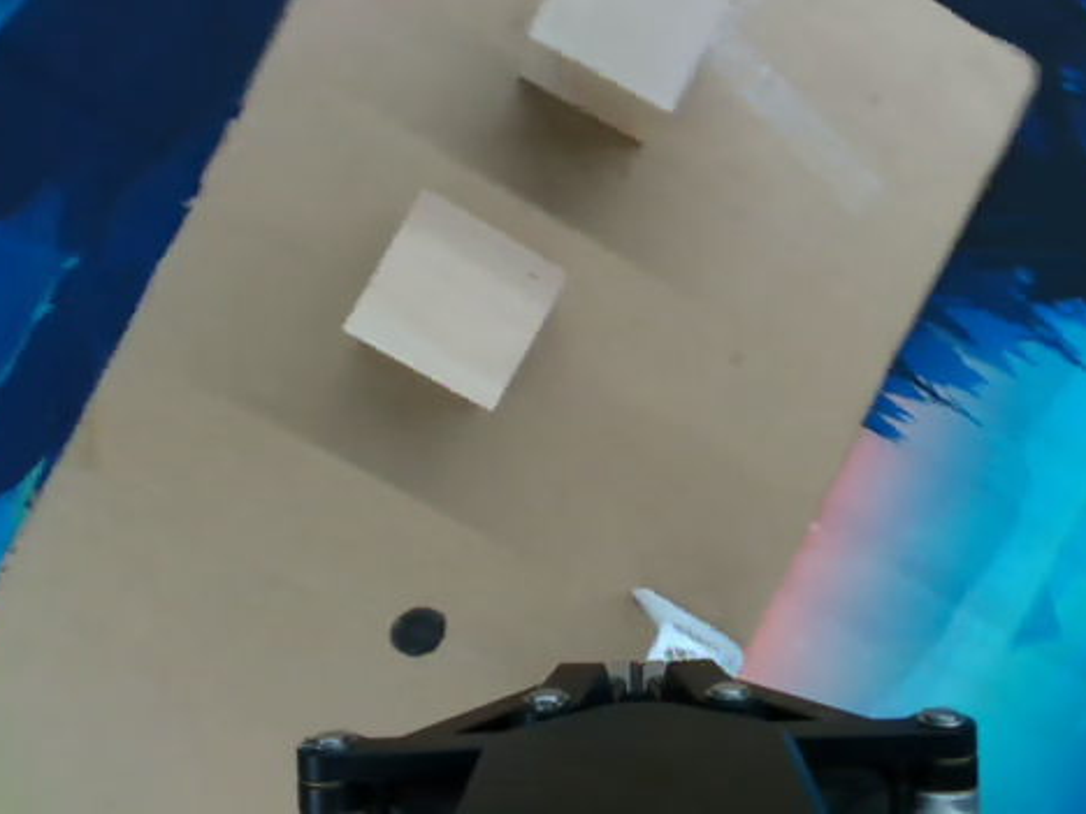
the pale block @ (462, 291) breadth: 6 cm.
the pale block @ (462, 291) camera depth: 38 cm.
